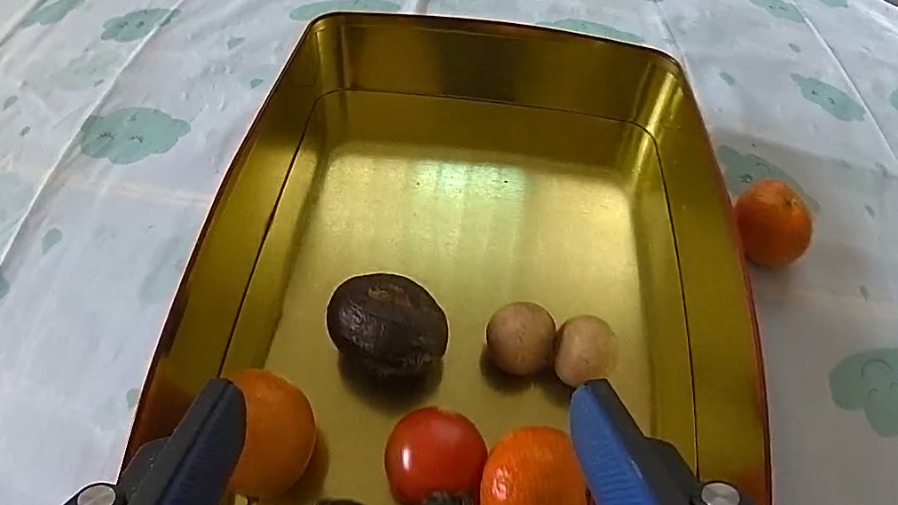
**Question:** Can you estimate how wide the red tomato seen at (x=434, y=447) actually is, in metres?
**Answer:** 0.030

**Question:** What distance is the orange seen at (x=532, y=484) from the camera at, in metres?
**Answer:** 0.134

